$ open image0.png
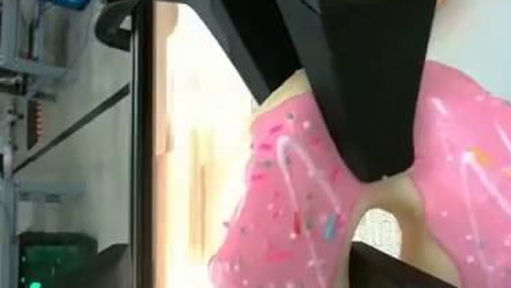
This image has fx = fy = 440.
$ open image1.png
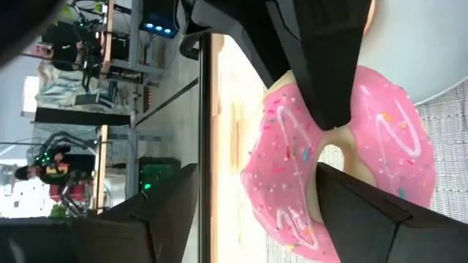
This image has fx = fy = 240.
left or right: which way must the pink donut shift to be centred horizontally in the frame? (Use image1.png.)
left

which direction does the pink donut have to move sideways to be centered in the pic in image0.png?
left

